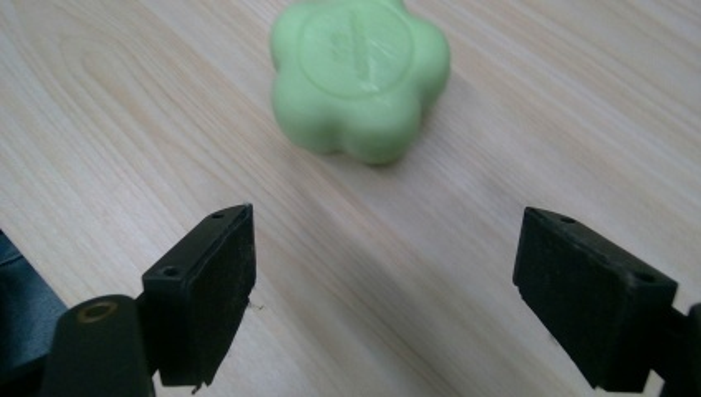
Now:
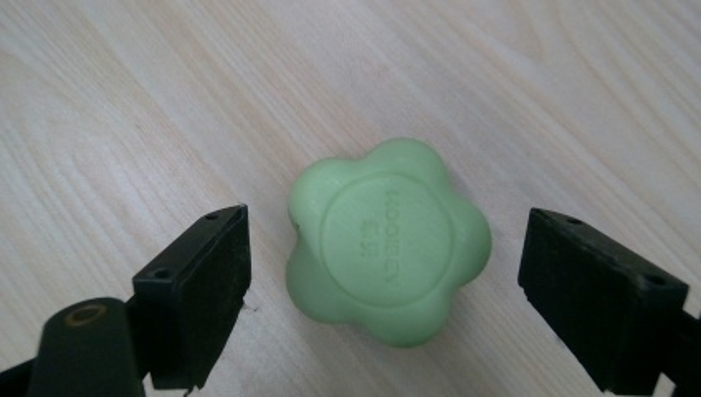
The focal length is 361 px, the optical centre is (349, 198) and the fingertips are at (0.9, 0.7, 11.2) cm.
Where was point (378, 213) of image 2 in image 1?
[346, 27]
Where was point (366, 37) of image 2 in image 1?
out of view
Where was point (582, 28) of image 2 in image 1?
out of view
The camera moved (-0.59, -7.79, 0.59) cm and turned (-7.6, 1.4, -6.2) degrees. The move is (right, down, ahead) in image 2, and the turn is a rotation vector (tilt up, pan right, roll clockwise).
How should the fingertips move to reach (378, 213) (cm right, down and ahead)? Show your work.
Same point in image 1: (346, 27)
Lens distortion: small
With the camera's turn undone = (346, 27) rotated by (7.6, -1.4, 6.2) degrees = (359, -36)
Disparity in y = -36 - 213 = -249 px
Pixels from centre = -36 - 198 = -234 px
Depth = (focal length * move down - pixels from centre * move ahead) / disparity = (361 * (-7.79) - (-234) * 0.59) / (-249) = (-2812.19 - (-138.06)) / (-249) = -2674.13 / (-249) = 10.7 cm
Right of the camera = (x - centre x) * depth / focal length = (378 - 349) * 10.7 / 361 = 0.9 cm
Down from the camera = (y - centre y) * depth / focal length = (213 - 198) * 10.7 / 361 = 0.4 cm
Offset = (right, down, depth) - fingertips = (0.9, 0.4, 10.7) - (0.9, 0.7, 11.2) = (0.0, -0.3, -0.5) cm
Between the fingers? yes
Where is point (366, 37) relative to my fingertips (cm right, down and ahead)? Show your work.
Same point in image 1: out of view, so can't triangulate
Estimated depth: about 14.8 cm
Right of the camera = (x - centre x) * depth / focal length = (366 - 349) * 14.8 / 361 = 0.7 cm
Down from the camera = (y - centre y) * depth / focal length = (37 - 198) * 14.8 / 361 = -6.6 cm
Offset = (right, down, depth) - fingertips = (0.7, -6.6, 14.8) - (0.9, 0.7, 11.2) = (-0.2, -7.3, 3.6) cm
Between the fingers? no
